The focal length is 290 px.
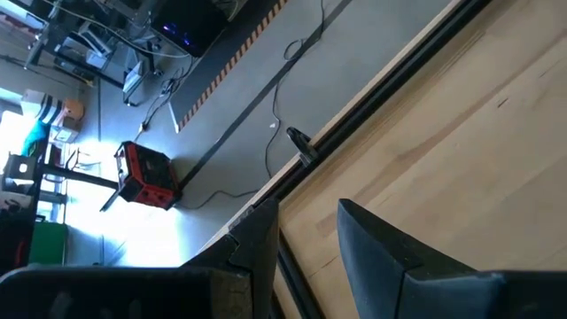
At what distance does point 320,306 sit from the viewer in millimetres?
365

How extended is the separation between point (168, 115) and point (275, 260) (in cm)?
291.0

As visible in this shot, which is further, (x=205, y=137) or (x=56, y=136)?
(x=56, y=136)

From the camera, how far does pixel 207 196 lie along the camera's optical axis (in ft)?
6.556

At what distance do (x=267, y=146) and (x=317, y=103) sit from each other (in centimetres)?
40.8

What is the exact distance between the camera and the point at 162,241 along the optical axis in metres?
2.166

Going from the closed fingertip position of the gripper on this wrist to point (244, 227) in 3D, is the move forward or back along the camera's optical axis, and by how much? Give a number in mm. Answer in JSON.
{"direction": "back", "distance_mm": 31}

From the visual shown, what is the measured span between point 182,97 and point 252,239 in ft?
9.294

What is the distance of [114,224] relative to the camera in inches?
108.21

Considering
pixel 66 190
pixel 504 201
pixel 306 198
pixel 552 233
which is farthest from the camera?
pixel 66 190

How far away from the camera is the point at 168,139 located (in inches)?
102.04

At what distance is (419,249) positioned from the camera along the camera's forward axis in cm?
6.7

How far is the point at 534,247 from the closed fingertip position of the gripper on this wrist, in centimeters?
27.2

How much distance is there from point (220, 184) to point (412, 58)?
1714 mm

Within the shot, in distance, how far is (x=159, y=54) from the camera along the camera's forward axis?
3.105 metres

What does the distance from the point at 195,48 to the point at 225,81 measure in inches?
23.92

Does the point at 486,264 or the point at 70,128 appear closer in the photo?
the point at 486,264

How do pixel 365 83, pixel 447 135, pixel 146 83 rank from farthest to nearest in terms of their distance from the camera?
pixel 146 83
pixel 365 83
pixel 447 135

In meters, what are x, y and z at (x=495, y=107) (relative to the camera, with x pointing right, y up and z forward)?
(0.233, 0.060, 0.315)

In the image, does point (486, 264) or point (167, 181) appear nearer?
point (486, 264)

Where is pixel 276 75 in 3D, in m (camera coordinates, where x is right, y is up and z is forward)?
(-0.058, 0.583, 1.943)

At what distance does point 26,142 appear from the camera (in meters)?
2.218

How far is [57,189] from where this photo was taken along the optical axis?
12.662 feet

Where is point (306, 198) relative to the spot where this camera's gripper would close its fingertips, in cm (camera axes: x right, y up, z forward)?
(2.1, -3.6, 32.2)

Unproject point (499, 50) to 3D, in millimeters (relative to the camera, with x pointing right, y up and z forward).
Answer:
(250, 129, 331)

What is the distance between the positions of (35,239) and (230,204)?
2.738 metres

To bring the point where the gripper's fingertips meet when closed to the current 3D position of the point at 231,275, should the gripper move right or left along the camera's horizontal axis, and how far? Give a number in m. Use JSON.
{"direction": "left", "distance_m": 0.018}
